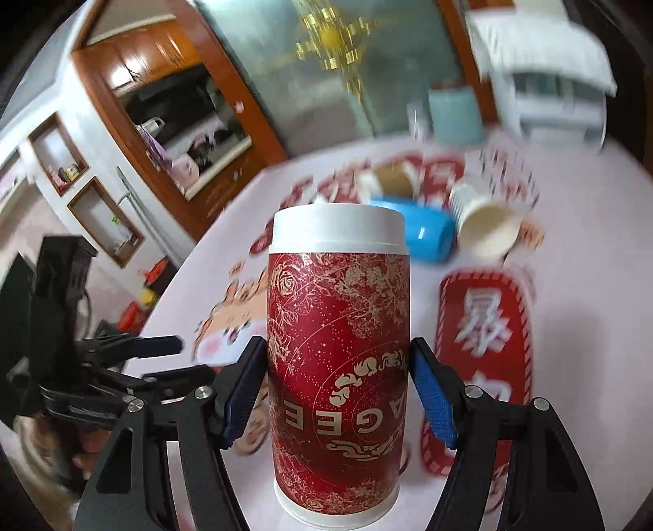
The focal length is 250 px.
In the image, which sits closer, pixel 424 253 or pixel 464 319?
pixel 464 319

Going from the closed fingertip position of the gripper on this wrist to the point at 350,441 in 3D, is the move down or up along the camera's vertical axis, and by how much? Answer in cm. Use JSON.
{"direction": "down", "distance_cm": 3.0}

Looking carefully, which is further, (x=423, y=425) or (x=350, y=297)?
(x=423, y=425)

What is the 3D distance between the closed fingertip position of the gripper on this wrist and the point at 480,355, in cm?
13.9

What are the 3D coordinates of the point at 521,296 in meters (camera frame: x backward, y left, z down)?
(-0.200, -0.183, 0.016)

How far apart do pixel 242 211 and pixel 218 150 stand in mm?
1319

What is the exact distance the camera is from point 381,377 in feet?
0.31

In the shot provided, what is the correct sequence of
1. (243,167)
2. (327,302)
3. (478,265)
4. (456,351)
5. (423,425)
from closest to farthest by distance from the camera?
(327,302) → (423,425) → (456,351) → (478,265) → (243,167)

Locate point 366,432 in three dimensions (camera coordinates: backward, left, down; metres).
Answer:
(-0.090, -0.012, 0.063)

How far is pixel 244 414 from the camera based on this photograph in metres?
0.08

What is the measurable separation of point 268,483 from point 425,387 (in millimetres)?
201

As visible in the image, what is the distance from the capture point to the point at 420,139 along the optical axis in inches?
19.87

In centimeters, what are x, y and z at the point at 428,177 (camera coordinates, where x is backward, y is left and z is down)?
(-38.8, -15.7, -17.6)

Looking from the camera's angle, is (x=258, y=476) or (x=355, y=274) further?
(x=258, y=476)

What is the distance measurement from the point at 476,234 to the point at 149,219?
1755mm

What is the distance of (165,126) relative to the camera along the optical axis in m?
1.42

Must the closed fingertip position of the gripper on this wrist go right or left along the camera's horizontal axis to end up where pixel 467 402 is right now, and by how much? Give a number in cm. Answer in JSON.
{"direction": "right", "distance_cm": 4.3}

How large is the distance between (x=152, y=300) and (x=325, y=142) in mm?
1506

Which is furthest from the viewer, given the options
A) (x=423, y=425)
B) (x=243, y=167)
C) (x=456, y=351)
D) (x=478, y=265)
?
(x=243, y=167)

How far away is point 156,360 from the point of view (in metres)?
0.36

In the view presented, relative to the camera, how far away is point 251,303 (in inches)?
13.90

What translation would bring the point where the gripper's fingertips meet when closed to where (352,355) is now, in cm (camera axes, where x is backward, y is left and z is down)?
(3.9, -0.4, -0.9)

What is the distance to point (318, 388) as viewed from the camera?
9.0cm

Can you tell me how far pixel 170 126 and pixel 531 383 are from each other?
2.48 metres

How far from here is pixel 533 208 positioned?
256mm

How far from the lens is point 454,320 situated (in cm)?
21.9

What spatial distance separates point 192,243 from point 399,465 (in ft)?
5.21
